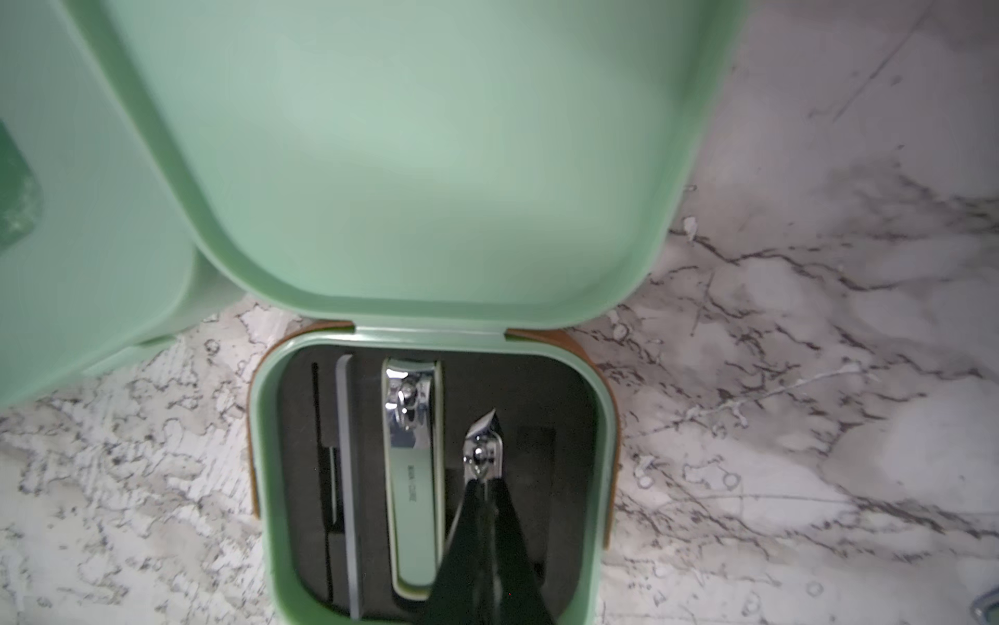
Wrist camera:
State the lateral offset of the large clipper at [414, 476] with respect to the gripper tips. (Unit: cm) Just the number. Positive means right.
-2.4
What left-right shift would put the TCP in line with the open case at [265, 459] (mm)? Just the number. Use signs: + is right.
-69
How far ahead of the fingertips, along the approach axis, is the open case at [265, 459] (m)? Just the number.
0.014
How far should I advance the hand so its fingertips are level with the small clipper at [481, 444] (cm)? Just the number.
1.5
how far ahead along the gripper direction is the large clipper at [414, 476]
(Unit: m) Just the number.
0.013
